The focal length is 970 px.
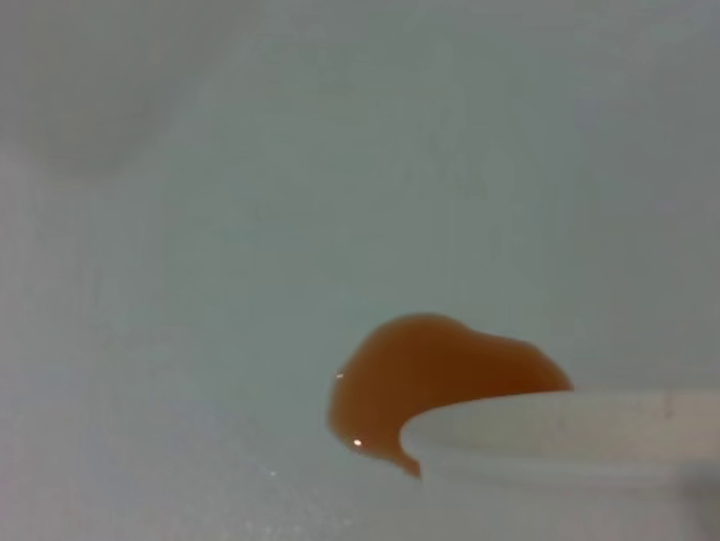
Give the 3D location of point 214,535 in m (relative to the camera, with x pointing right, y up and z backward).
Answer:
(-0.035, -0.063, -0.233)

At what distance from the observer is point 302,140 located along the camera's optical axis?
0.253 metres

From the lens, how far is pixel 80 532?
237 mm

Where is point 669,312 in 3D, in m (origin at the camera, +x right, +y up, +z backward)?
(0.075, -0.010, -0.234)

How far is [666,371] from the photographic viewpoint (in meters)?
0.231

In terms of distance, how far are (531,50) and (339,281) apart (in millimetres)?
78

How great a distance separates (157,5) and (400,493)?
0.472ft

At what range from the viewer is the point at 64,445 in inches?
9.54

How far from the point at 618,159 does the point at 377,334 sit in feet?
0.246

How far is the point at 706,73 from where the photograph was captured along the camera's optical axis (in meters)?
0.247

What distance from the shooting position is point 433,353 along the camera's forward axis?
23.7cm

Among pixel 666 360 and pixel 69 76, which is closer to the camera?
pixel 666 360

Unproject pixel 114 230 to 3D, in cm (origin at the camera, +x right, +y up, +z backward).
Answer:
(-6.3, 1.0, -25.3)

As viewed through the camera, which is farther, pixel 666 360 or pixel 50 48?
pixel 50 48

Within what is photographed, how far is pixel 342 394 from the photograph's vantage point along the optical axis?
237 millimetres

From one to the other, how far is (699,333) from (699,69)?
0.222ft

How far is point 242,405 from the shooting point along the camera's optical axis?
240mm

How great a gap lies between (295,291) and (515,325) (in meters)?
0.056

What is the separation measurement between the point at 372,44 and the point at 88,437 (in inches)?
4.87

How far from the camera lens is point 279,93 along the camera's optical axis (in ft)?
0.841
